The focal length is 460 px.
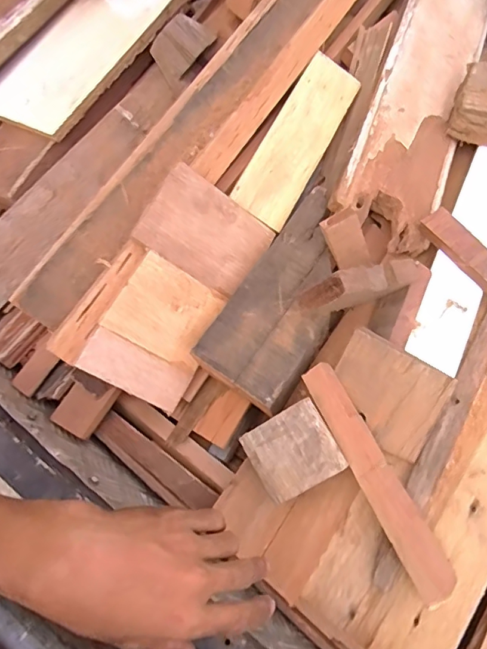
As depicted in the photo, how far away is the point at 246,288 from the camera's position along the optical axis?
20.87 inches

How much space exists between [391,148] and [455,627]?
50.6 cm

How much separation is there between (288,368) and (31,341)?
34.7 cm

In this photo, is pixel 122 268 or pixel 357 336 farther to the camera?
pixel 122 268

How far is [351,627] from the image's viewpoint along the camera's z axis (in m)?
0.44

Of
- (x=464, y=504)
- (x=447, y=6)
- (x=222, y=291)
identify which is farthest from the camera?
(x=447, y=6)

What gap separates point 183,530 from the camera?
1.046ft

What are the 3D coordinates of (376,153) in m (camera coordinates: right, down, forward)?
(0.165, -0.212, 0.549)

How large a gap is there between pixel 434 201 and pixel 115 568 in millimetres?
512

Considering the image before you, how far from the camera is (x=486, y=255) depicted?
19.63 inches

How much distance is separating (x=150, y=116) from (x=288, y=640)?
0.70m

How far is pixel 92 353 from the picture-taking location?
506 mm

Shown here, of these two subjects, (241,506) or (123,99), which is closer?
(241,506)

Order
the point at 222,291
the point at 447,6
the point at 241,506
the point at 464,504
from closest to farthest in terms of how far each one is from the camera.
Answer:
the point at 464,504 < the point at 241,506 < the point at 222,291 < the point at 447,6

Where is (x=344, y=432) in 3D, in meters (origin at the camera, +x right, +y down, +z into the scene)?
(0.098, 0.103, 0.448)

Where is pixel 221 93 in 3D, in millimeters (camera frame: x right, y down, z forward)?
(-30, -312, 610)

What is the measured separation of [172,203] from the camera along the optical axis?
1.695 feet

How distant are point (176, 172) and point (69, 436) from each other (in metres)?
0.33

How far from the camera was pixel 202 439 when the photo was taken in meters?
0.56

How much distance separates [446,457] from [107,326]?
1.233ft

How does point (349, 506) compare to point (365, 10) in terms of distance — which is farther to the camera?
point (365, 10)

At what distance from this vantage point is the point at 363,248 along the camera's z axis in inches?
20.61

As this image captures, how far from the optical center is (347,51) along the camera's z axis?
650 millimetres
